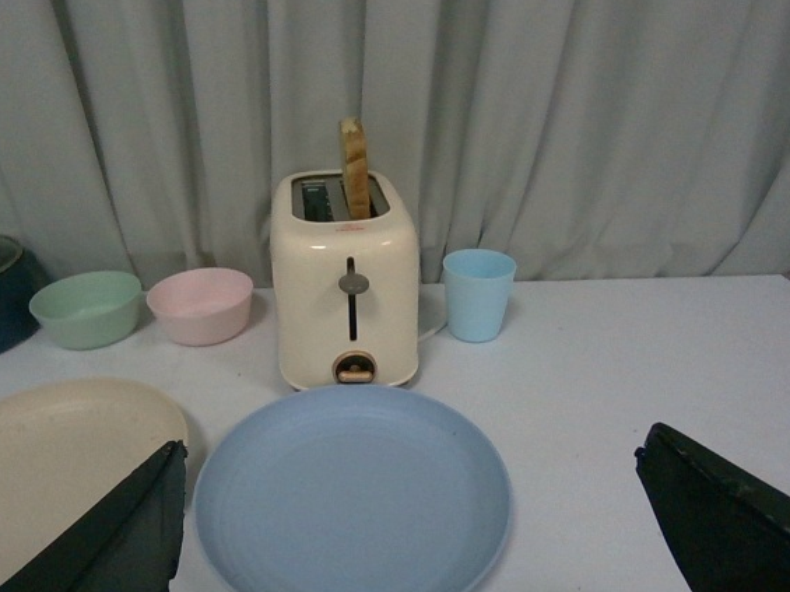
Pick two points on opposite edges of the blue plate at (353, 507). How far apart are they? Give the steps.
Actual size ≈ 22.0 cm
Edges: (195, 509), (511, 509)
Apparent size = 511 - 195 = 316 px
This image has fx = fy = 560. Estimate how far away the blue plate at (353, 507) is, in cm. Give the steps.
Distance = focal length × actual size / apparent size = 560 × 22.0 / 316 = 39.0 cm
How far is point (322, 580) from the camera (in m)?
0.358
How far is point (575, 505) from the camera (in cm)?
41.2
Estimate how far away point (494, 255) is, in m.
0.626
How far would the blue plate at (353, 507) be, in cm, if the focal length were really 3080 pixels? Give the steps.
Distance = focal length × actual size / apparent size = 3080 × 22.0 / 316 = 214.4 cm
